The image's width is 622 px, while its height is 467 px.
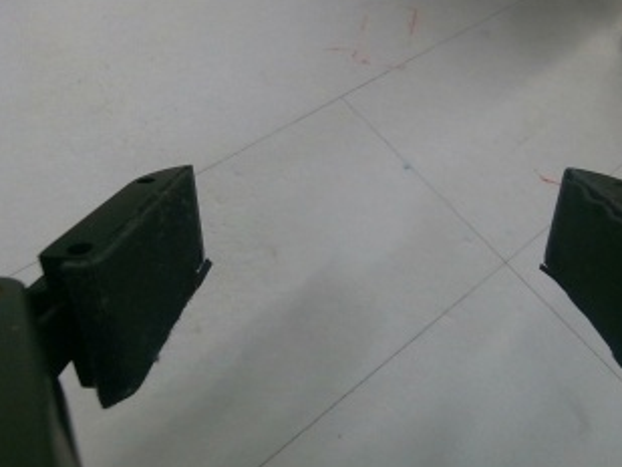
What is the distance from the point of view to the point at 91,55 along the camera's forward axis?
0.626 feet

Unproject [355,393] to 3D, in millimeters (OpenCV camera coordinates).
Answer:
(13, 46, 126)

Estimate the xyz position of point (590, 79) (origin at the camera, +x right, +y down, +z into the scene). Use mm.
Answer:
(125, -69, 184)

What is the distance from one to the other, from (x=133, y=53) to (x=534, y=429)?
0.674ft

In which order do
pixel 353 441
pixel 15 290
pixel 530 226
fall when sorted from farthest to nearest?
pixel 530 226 → pixel 353 441 → pixel 15 290

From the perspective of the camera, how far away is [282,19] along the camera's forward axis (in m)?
0.202

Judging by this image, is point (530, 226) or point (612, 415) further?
point (530, 226)

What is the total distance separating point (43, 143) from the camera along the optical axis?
0.169 m

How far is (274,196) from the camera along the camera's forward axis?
0.158 m

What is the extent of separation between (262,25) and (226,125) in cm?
6.0

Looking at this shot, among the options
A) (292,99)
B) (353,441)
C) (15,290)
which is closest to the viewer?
(15,290)

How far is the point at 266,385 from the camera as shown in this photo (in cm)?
12.7

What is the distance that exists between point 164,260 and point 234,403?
0.059 meters

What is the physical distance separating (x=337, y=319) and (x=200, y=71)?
12.0 centimetres

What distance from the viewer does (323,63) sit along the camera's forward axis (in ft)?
0.619

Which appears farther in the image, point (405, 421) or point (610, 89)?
point (610, 89)

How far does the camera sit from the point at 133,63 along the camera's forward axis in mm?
189

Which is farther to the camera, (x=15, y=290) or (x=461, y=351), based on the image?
(x=461, y=351)

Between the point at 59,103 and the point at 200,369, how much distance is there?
0.399 feet

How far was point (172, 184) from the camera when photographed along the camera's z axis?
0.290 ft

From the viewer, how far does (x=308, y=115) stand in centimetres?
17.5

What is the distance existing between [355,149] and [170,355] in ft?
0.316

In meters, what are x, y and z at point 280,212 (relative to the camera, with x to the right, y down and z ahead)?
(-0.010, -0.007, 0.155)
